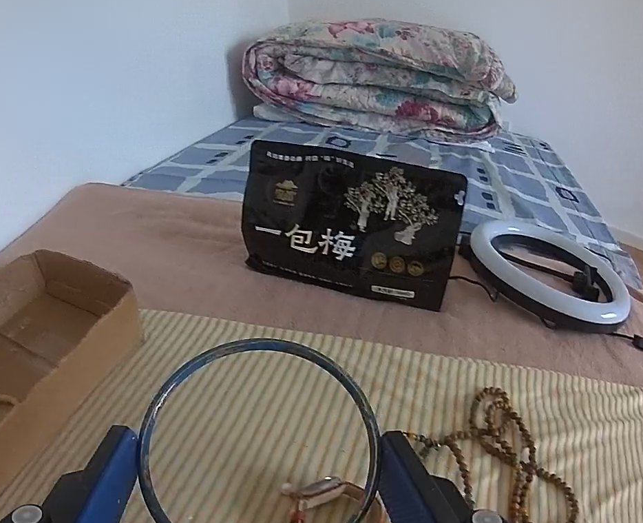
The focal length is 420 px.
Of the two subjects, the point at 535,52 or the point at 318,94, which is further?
the point at 535,52

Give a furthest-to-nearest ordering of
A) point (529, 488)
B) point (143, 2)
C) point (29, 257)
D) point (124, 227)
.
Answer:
point (143, 2)
point (124, 227)
point (29, 257)
point (529, 488)

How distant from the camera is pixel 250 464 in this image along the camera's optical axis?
27.8 centimetres

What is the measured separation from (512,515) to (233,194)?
1.992ft

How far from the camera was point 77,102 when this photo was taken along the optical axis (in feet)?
2.042

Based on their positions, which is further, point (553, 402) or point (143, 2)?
point (143, 2)

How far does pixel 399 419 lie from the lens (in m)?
0.322

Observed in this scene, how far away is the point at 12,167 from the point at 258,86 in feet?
2.488

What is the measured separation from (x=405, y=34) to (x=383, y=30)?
6.1 cm

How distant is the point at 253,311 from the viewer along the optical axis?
432 millimetres

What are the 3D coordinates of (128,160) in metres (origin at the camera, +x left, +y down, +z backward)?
(0.389, -0.219, -0.797)

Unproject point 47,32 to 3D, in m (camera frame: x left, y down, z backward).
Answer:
(0.416, -0.398, -0.511)

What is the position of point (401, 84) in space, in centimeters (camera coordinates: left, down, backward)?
(-22.8, -47.9, -106.4)

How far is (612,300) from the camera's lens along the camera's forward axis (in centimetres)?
47.7

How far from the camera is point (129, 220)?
59.3 cm

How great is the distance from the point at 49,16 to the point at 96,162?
30.2cm

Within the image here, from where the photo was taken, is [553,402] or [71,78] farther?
[71,78]

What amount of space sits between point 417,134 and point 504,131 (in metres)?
0.528

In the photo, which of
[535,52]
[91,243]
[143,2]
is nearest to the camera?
[91,243]

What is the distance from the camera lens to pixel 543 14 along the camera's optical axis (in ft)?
3.901

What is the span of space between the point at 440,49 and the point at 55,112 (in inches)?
35.05

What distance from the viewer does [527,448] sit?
11.72 inches

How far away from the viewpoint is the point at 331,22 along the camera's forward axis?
1.046 m
